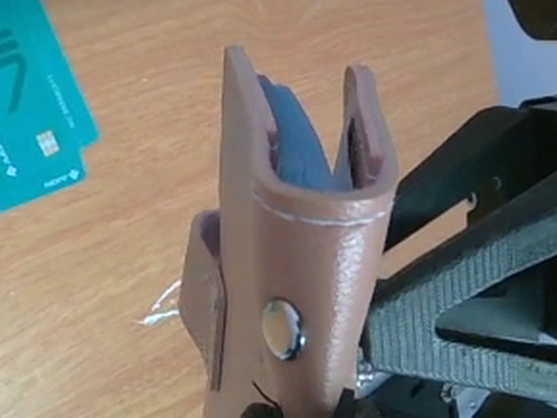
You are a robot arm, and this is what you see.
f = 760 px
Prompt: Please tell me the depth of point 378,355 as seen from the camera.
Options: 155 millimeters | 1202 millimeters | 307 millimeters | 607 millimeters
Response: 155 millimeters

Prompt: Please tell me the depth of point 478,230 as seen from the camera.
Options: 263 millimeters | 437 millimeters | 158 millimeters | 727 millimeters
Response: 158 millimeters

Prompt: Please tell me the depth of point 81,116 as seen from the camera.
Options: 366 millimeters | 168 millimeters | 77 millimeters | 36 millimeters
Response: 366 millimeters

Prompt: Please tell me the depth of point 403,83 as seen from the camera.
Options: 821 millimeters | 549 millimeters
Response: 549 millimeters

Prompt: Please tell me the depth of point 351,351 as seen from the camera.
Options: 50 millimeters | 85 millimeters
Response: 85 millimeters

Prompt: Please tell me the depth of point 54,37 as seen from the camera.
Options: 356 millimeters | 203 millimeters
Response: 356 millimeters

